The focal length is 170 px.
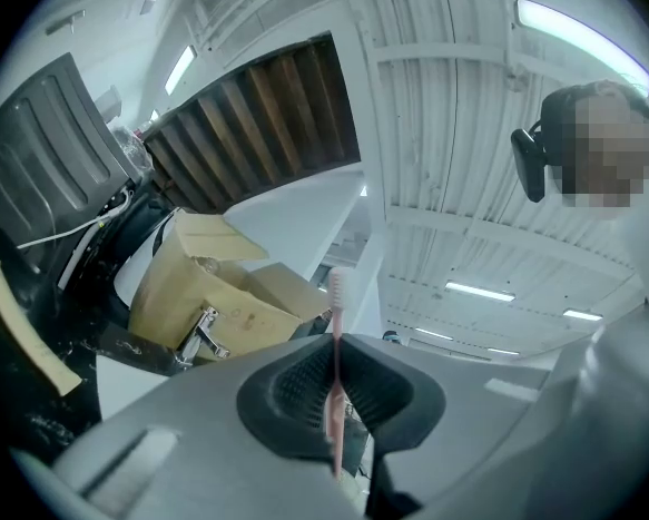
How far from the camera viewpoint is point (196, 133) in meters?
1.185

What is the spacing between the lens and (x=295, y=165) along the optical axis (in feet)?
5.320

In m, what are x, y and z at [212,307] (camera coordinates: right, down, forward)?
(-0.277, 0.119, 0.368)

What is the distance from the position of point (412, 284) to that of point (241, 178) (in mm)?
3312

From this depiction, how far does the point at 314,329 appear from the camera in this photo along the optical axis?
1.680 m

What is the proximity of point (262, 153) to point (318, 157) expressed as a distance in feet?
1.901

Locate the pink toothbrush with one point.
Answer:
(334, 306)

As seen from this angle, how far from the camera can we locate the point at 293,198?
171.7 centimetres

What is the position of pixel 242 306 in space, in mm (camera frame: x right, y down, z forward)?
(-251, 143, 478)

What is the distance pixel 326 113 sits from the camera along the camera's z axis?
1.235m

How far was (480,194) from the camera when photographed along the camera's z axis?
1.277m

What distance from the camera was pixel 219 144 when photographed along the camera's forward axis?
133.7cm

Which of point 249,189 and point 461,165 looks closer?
point 461,165

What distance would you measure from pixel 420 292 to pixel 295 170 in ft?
10.418

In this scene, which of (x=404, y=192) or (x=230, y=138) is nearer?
(x=230, y=138)

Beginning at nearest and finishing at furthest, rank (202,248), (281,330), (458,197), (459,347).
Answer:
(202,248) → (281,330) → (458,197) → (459,347)

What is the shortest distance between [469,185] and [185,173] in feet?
10.061

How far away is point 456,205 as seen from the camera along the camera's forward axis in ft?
5.012
